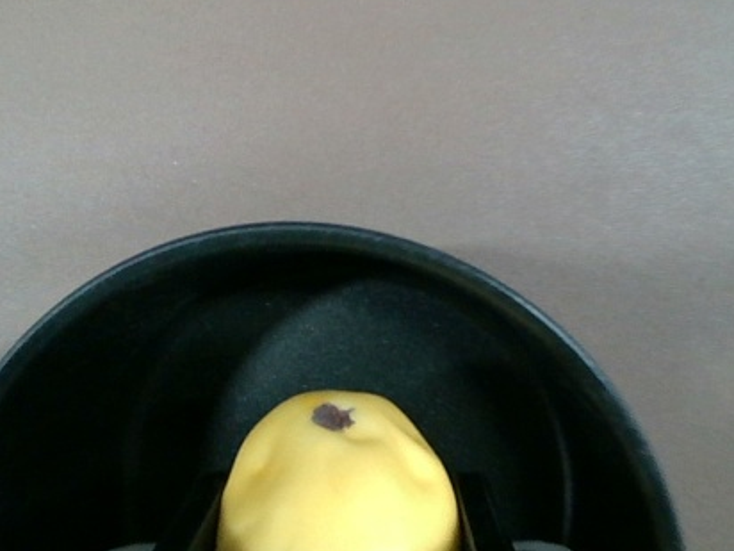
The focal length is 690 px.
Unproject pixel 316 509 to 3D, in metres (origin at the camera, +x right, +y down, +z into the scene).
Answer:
(-0.009, 0.039, 0.118)

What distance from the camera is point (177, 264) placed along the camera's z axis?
15.4 cm

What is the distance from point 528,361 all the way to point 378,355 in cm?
4.9

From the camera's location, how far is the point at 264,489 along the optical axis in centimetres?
12.4

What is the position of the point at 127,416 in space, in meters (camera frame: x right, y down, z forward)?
(-0.078, 0.046, 0.228)

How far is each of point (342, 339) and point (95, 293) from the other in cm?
9.4

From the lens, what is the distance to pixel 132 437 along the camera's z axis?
0.758 feet

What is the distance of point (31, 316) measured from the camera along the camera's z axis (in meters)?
0.247

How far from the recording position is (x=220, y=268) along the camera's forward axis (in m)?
0.182

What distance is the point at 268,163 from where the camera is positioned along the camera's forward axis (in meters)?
0.236

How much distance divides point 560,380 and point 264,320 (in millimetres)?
98

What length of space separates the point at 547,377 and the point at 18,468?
148 millimetres

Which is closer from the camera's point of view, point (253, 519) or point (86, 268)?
point (253, 519)

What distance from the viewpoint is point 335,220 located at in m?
0.234

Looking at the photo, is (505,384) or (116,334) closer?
(116,334)

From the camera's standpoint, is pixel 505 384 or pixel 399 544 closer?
pixel 399 544

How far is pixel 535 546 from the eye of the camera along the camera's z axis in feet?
0.562

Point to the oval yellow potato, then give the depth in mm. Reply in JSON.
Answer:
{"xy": [334, 539], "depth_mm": 114}
